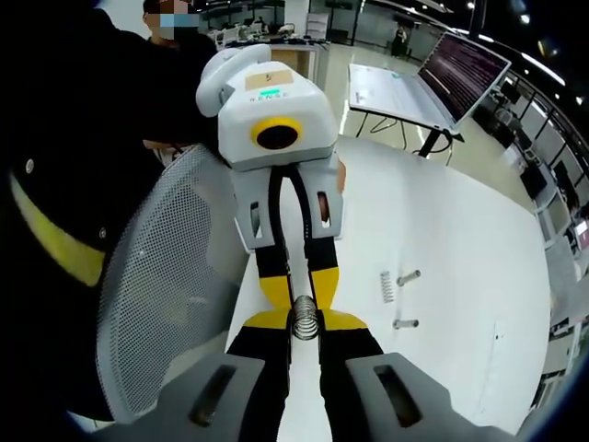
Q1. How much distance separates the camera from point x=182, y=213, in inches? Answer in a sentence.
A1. The z-distance from the camera to point x=182, y=213 is 8.7 in.

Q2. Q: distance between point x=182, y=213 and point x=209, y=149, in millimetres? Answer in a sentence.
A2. The actual distance between point x=182, y=213 and point x=209, y=149 is close to 93 mm.

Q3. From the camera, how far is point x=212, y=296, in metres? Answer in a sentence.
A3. Point x=212, y=296 lies at roughly 0.274 m from the camera.

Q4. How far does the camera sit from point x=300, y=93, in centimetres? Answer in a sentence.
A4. In this image, the depth of point x=300, y=93 is roughly 7.6 cm.

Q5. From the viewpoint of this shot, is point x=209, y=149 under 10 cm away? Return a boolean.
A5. false

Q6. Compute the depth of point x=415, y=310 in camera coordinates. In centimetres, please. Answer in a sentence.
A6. From the lens, point x=415, y=310 is about 27.3 cm away.

